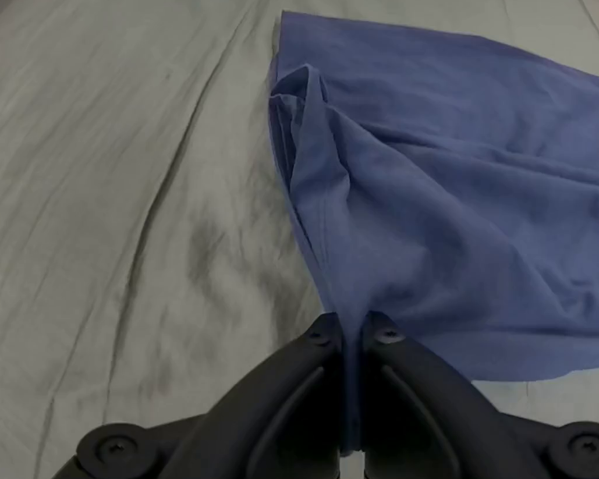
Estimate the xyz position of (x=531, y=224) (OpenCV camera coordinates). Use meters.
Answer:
(0.152, -0.005, 0.183)

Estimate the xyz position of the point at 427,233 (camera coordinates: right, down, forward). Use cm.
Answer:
(6.7, -0.2, 16.5)

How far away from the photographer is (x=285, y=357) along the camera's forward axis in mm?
88

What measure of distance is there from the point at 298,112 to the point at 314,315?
0.389ft

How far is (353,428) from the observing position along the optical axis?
0.097 meters

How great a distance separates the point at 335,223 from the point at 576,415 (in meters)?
0.214

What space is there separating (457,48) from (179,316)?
299 mm

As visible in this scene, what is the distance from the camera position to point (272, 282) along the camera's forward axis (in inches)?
7.02

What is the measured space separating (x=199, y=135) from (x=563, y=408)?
0.994 ft

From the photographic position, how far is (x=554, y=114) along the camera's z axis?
0.728 feet

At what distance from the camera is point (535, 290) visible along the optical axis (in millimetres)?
156

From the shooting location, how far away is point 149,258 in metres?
0.178

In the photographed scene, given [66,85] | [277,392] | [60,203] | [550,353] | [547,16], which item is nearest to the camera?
[277,392]

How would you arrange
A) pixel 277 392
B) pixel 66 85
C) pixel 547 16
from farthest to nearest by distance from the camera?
pixel 547 16 > pixel 66 85 > pixel 277 392

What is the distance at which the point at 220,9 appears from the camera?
0.807ft

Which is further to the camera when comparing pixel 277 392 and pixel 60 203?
pixel 60 203

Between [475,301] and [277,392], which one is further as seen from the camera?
[475,301]

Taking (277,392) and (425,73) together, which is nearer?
(277,392)

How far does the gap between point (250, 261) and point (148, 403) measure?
9.8 centimetres

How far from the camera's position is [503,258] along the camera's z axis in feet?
0.513

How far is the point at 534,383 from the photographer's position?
0.533 feet

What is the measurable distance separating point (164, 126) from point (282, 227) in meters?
0.107

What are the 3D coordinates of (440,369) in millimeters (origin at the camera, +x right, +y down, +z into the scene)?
(33, 33, 73)
